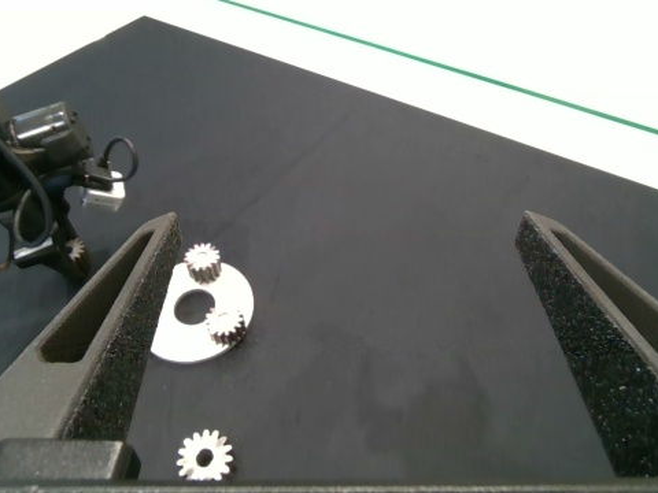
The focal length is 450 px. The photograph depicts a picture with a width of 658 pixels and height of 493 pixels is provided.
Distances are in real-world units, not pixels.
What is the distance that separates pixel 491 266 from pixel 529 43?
496 millimetres

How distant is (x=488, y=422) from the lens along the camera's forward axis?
1.492 ft

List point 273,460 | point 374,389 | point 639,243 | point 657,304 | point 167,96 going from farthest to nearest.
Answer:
point 167,96, point 639,243, point 374,389, point 273,460, point 657,304

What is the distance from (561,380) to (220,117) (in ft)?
2.099

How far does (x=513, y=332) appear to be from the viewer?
0.519 m

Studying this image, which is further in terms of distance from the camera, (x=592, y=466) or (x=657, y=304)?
(x=592, y=466)

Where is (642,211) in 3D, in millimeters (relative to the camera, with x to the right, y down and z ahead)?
(436, -49, 638)

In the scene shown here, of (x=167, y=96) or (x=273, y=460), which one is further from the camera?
(x=167, y=96)

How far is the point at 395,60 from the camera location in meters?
0.897

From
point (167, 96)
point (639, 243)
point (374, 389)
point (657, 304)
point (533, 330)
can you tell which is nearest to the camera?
point (657, 304)

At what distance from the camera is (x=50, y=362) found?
0.077 metres

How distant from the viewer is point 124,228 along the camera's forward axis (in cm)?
60.4

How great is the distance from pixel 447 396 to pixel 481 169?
371mm

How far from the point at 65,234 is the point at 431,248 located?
0.452 meters

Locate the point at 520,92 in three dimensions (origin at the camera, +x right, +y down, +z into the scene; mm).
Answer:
(348, -282, 827)

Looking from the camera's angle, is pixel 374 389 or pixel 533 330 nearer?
pixel 374 389

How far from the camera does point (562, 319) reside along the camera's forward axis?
106 millimetres

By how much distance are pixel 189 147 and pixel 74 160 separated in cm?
29.8

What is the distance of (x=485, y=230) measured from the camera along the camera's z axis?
614 millimetres

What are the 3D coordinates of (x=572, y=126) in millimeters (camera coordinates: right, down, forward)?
(408, -202, 765)

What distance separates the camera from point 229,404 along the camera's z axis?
45.7 centimetres

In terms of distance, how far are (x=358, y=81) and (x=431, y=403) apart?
0.614 meters

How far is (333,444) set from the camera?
0.436 m
